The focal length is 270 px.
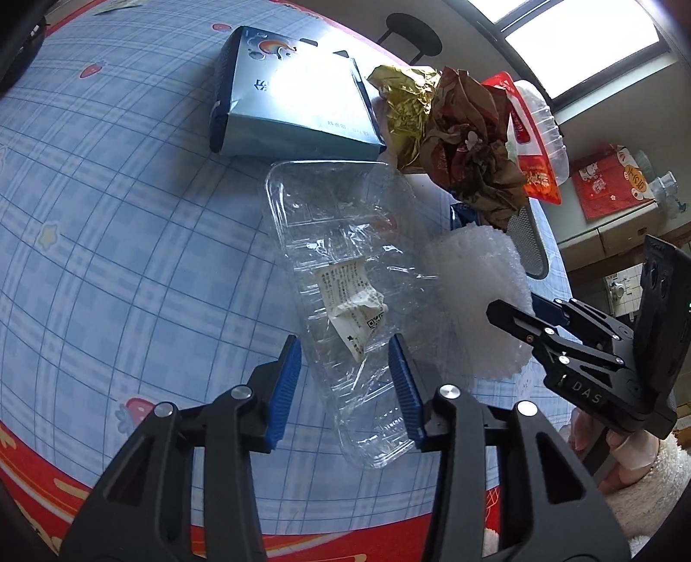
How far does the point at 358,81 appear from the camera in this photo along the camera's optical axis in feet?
0.648

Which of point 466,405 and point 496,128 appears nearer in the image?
point 466,405

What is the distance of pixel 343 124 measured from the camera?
16.5 cm

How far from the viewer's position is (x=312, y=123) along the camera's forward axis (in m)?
0.148

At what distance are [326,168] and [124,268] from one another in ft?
0.486

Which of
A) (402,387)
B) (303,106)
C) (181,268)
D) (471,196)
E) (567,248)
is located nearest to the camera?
(402,387)

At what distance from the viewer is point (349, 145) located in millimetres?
166

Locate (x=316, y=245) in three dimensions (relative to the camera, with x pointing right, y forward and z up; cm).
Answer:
(-1.9, 16.6, 2.0)

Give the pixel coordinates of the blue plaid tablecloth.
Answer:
(108, 215)

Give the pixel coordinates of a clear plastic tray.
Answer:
(341, 241)

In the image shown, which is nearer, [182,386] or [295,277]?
[182,386]

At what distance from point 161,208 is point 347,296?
122mm

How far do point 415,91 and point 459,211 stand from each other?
134 millimetres

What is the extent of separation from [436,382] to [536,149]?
240 millimetres

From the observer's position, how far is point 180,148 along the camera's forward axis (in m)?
0.132

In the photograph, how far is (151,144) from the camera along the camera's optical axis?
0.121 m

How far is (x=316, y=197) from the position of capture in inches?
6.94

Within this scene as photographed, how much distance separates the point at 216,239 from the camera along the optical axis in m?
0.134

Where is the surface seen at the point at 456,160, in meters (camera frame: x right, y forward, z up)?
(0.088, 0.183, 0.093)
